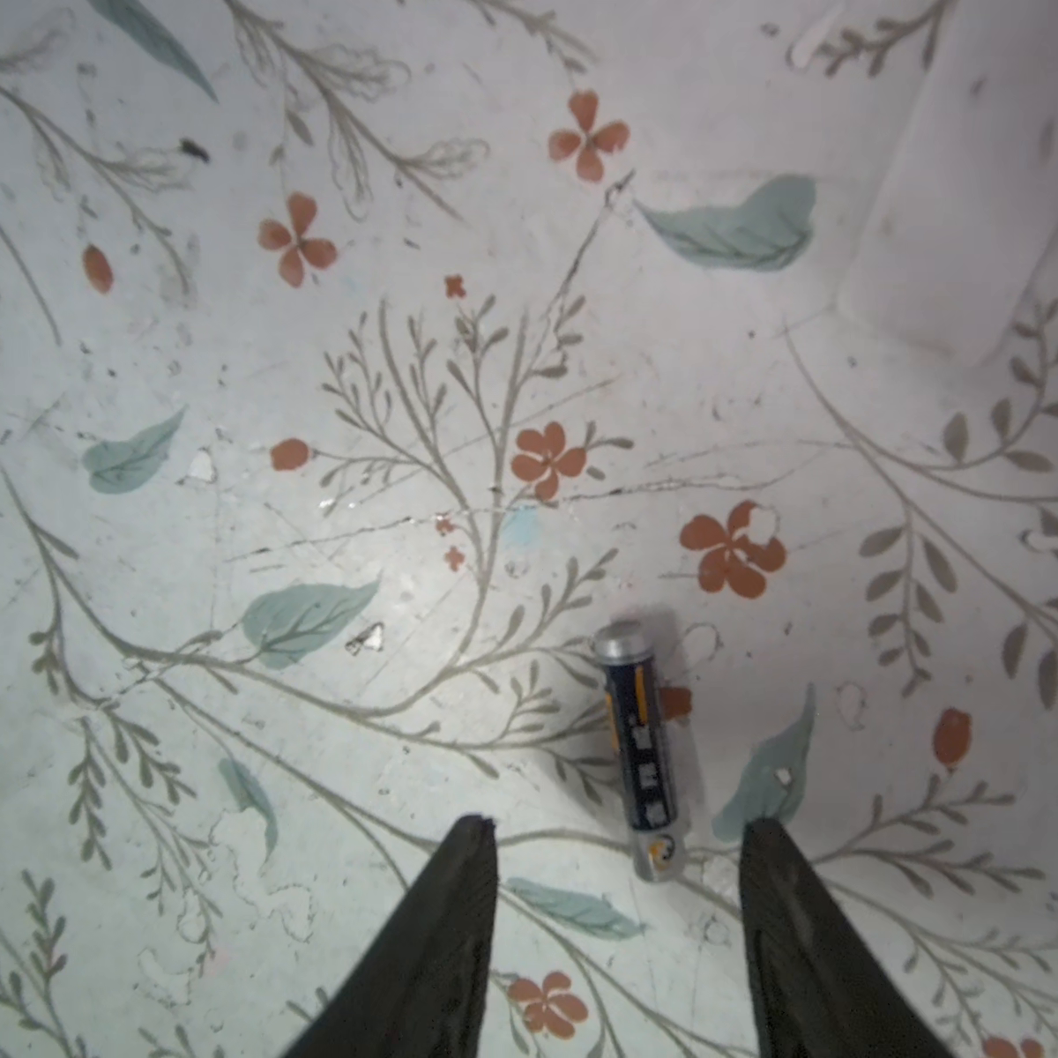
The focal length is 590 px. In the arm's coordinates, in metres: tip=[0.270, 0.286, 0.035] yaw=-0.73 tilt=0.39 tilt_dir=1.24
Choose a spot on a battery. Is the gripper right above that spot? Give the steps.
Battery: at (621, 641)
Going straight down, the gripper lands at: (620, 813)
Offset right in the picture ≈ 0.000 m
Offset up in the picture ≈ 0.030 m
Picture right, in the arm's axes = (cos(yaw), sin(yaw)) = (cos(-0.73), sin(-0.73)) = (0.745, -0.667)
Picture up, in the arm's axes = (-sin(yaw), cos(yaw)) = (0.667, 0.745)
Move = offset right · picture right + offset up · picture up = 0.000 · (0.745, -0.667) + 0.030 · (0.667, 0.745) = (0.020, 0.022) m
Target = tip + move = (0.270, 0.286) + (0.020, 0.022) = (0.290, 0.308) m
Distance to move = √(0.020² + 0.022²) = 0.030 m
Lined up (within 0.02 m)? 0.030 ≥ 0.02, so no
